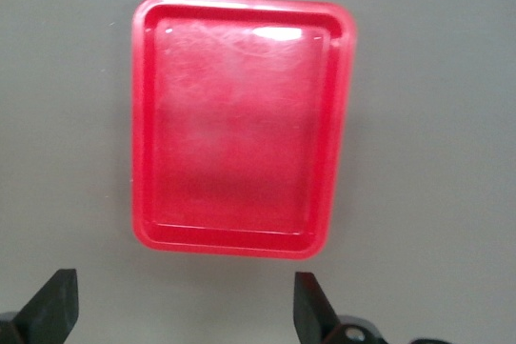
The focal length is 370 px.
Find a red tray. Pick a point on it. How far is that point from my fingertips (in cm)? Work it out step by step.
Where the fingertips would meet: pixel (189, 279), depth ≈ 16.4 cm
Red tray: pixel (242, 79), depth ≈ 47.8 cm
Forward = object depth - fingertip depth = 47.8 - 16.4 = 31.4 cm
Right of the fingertips ≈ 4.8 cm
Down from the fingertips ≈ -14.5 cm
Straight-line distance = √(forward² + right² + down²) = √(31.4² + 4.8² + (-14.5)²) = 34.9 cm
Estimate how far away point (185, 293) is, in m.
0.559
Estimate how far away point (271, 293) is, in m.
0.553
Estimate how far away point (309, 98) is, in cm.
48.1
